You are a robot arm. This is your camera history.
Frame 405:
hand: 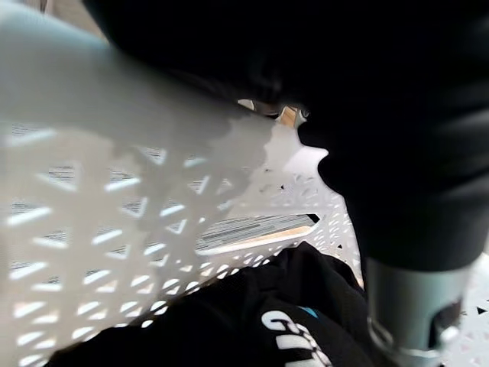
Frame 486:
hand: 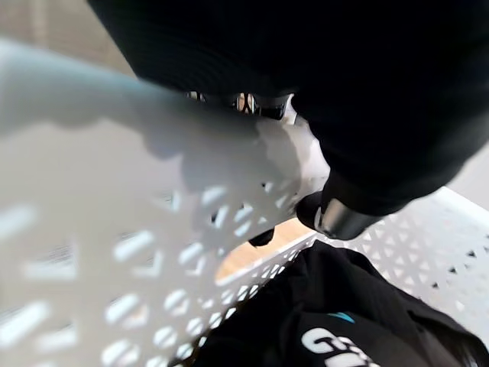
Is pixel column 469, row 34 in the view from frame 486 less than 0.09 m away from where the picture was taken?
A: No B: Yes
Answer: B
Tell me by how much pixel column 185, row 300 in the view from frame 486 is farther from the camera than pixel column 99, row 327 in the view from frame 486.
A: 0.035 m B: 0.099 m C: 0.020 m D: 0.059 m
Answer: C
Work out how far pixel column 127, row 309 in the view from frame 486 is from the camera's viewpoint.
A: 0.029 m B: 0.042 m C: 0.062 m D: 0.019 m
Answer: C
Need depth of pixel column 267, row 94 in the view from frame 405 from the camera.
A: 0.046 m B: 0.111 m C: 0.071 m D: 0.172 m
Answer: C
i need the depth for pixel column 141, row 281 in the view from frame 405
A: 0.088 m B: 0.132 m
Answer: A
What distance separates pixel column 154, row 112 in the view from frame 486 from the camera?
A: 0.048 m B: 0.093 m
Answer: A
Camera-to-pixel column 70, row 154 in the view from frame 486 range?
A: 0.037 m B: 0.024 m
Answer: A
